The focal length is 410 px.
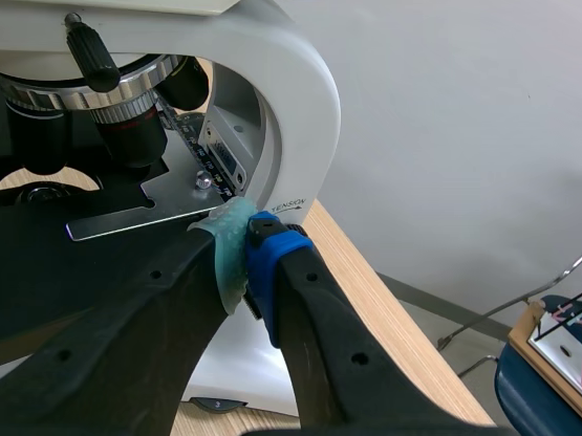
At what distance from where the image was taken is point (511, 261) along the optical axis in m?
1.31

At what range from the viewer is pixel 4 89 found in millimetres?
130

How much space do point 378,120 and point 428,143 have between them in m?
0.15

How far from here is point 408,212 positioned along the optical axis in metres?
1.23

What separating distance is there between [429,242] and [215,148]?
1.18m

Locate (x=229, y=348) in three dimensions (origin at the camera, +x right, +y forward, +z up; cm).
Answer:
(-4.5, 29.5, -9.4)

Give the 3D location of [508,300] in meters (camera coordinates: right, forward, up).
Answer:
(0.758, 1.430, -0.288)

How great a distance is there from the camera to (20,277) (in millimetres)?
142

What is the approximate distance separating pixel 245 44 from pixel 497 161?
1105mm

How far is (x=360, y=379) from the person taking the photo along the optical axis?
0.204ft

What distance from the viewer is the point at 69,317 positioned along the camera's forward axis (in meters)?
0.14

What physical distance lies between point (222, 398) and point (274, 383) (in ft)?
0.13

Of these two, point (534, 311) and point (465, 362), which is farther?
point (465, 362)

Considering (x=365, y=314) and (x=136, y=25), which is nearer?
(x=136, y=25)

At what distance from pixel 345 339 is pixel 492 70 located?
1.03 m

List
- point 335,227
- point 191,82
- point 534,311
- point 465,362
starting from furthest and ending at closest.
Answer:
point 465,362 > point 534,311 > point 335,227 > point 191,82

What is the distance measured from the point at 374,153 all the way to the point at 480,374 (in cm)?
86.7

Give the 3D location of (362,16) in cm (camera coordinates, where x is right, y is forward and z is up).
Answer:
(14.9, 85.6, 42.2)

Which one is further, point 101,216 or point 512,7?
point 512,7

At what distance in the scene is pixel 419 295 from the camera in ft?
4.87

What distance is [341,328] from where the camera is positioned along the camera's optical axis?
2.89 inches

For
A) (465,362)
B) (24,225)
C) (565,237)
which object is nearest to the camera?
(24,225)

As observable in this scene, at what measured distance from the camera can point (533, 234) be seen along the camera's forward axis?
48.57 inches
